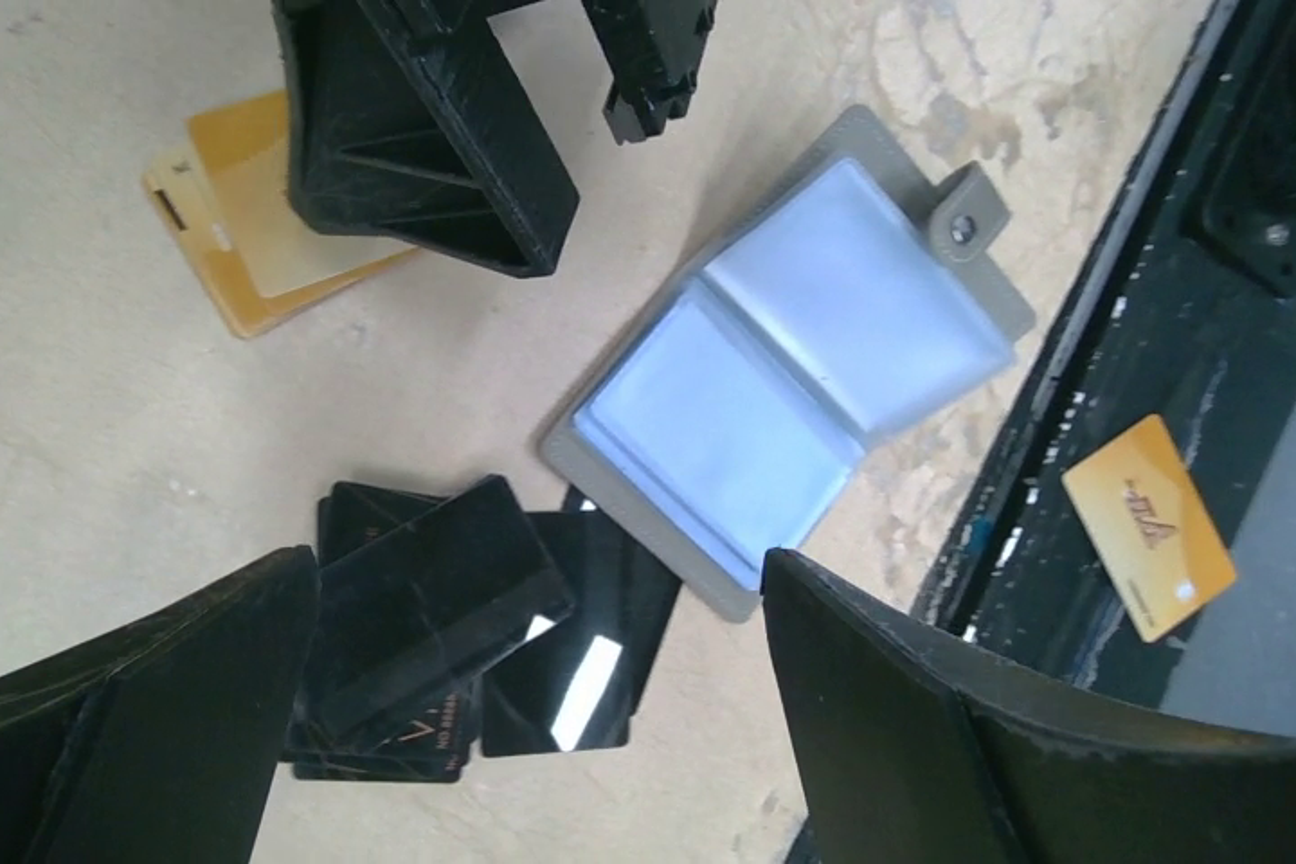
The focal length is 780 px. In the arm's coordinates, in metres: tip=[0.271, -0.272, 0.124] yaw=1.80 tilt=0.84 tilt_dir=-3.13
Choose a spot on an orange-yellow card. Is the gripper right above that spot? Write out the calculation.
Orange-yellow card: pixel (1140, 508)
Where the gripper would land: (474, 506)
Offset right in the picture ≈ 0.289 m
Offset up in the picture ≈ -0.010 m
Picture right, in the arm's axes = (cos(yaw), sin(yaw)) = (cos(1.80), sin(1.80)) = (-0.227, 0.974)
Picture up, in the arm's axes = (-sin(yaw), cos(yaw)) = (-0.974, -0.227)
Move = offset right · picture right + offset up · picture up = 0.289 · (-0.227, 0.974) + (-0.010) · (-0.974, -0.227) = (-0.056, 0.284) m
New position = tip + move = (0.271, -0.272) + (-0.056, 0.284) = (0.215, 0.012) m
Length of the move = √((-0.056)² + 0.284²) = 0.289 m
Lined up (within 0.02 m)? 0.289 ≥ 0.02, so no
